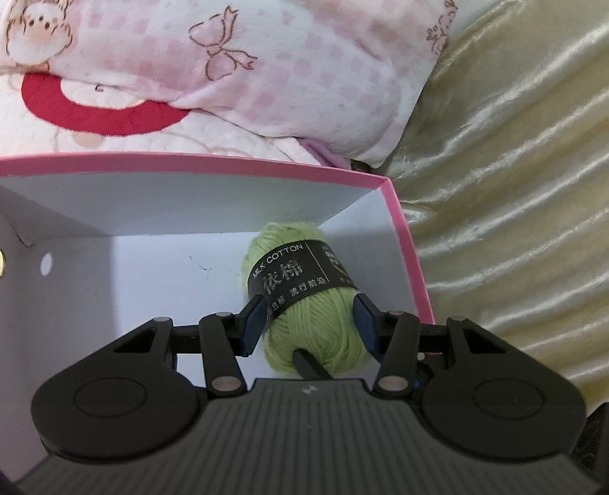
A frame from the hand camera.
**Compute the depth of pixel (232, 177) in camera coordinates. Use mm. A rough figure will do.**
155 mm

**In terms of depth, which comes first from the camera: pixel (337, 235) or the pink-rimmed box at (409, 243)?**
the pink-rimmed box at (409, 243)

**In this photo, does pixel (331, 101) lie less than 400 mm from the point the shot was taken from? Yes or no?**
yes

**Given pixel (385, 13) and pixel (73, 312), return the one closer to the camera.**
pixel (73, 312)

